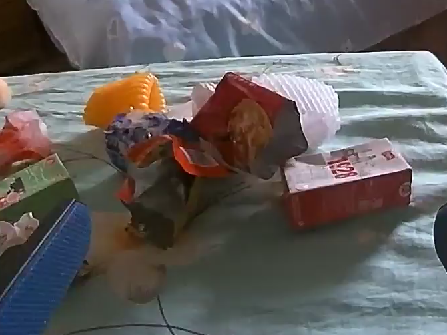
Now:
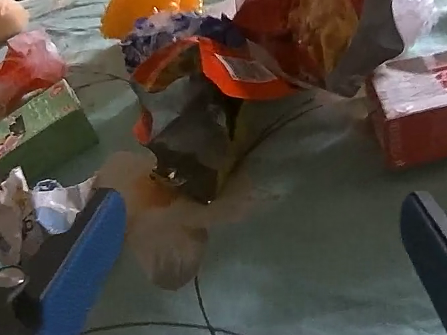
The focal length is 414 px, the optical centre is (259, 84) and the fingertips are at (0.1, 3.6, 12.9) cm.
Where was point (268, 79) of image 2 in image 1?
[213, 165]
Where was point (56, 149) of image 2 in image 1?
[48, 205]
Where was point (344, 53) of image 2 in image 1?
[263, 149]
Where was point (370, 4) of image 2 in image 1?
[281, 119]
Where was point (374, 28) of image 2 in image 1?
[288, 135]
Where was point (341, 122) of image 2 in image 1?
[264, 198]
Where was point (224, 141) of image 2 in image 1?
[181, 204]
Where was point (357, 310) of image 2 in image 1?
[267, 315]
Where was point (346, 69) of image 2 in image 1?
[264, 160]
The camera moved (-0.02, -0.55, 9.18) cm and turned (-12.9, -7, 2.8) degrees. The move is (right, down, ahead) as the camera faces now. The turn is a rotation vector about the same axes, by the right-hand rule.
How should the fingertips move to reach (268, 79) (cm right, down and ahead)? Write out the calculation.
Same point in image 1: (213, 165)
Lens distortion: small
Without the rotation = (213, 165) rotated by (12.9, 7, -2.8) degrees = (266, 71)
Parallax in y = 71 − 79 = -8 px, too small to triangulate
Depth by eye ≈ 19.4 cm
Right of the camera = (x − centre x) × depth ÷ focal length = (268 − 259) × 19.4 ÷ 414 = 0.4 cm
Down from the camera = (y − centre y) × depth ÷ focal length = (79 − 84) × 19.4 ÷ 414 = -0.2 cm
From the fingertips = (right, down, depth) − fingertips = (0.4, -0.2, 19.4) − (0.1, 3.6, 12.9) = (0.3, -3.8, 6.5) cm
Would closing now pinch that exact spot? no
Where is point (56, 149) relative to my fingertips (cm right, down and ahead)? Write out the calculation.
Same point in image 1: (48, 205)
Lens distortion: too large to triangulate
Depth by eye ≈ 24.5 cm
Right of the camera ≈ -13.3 cm
Down from the camera ≈ 4.3 cm
From the fingertips = (right, down, depth) − fingertips = (-13.3, 4.3, 24.5) − (0.1, 3.6, 12.9) = (-13.4, 0.7, 11.6) cm
Would closing now pinch that exact spot? no
